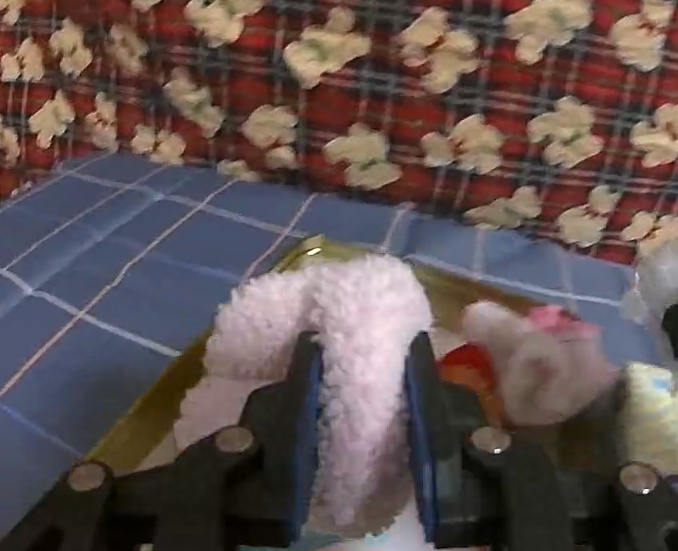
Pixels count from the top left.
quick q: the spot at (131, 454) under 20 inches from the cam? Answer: Yep.
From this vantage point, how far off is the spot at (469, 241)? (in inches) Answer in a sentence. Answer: In camera coordinates, the spot at (469, 241) has a depth of 18.3 inches.
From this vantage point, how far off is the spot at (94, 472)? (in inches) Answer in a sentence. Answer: From the look of it, the spot at (94, 472) is 2.8 inches from the camera.
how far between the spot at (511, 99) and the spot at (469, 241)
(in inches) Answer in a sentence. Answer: The segment joining the spot at (511, 99) and the spot at (469, 241) has a length of 5.7 inches.
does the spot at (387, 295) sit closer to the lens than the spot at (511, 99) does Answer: Yep.
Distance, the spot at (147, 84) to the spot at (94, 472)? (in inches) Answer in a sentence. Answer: The spot at (147, 84) and the spot at (94, 472) are 20.3 inches apart.
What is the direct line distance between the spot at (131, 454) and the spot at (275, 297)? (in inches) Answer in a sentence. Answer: The distance from the spot at (131, 454) to the spot at (275, 297) is 4.7 inches.
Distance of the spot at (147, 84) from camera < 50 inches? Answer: Yep.
